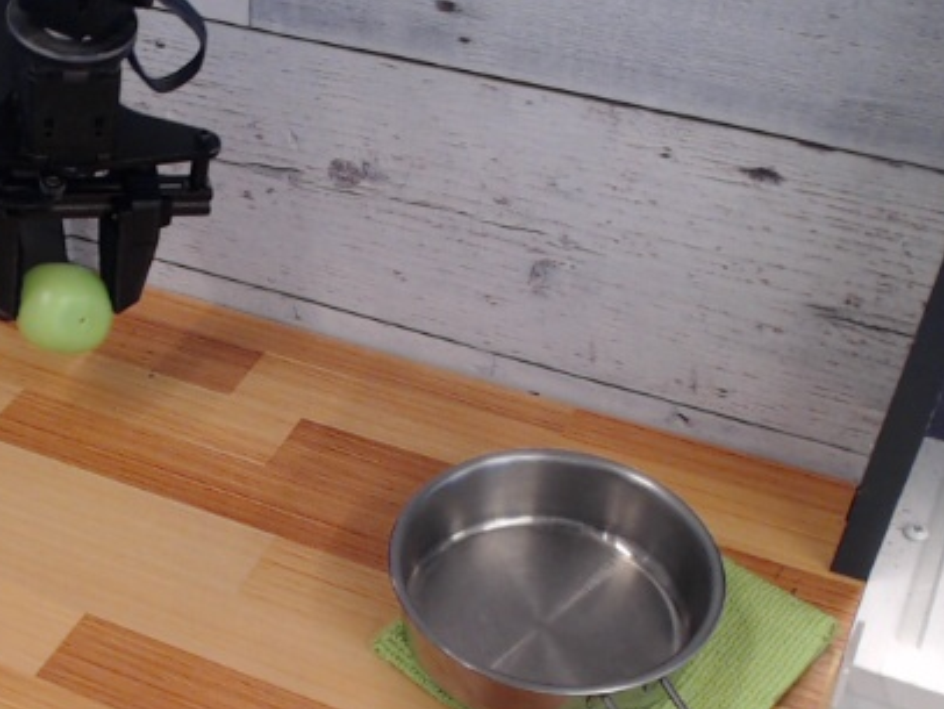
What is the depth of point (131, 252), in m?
0.499
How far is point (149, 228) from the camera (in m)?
0.492
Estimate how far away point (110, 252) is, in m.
0.521
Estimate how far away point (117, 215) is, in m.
0.489
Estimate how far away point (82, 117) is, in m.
0.453
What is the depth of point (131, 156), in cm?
47.3
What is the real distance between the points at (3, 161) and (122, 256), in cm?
5.7
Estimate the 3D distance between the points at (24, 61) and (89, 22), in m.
0.038
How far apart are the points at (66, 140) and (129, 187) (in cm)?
3.7
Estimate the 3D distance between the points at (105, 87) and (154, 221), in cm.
5.6
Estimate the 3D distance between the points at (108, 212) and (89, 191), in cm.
1.1
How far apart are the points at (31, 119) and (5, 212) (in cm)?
3.5
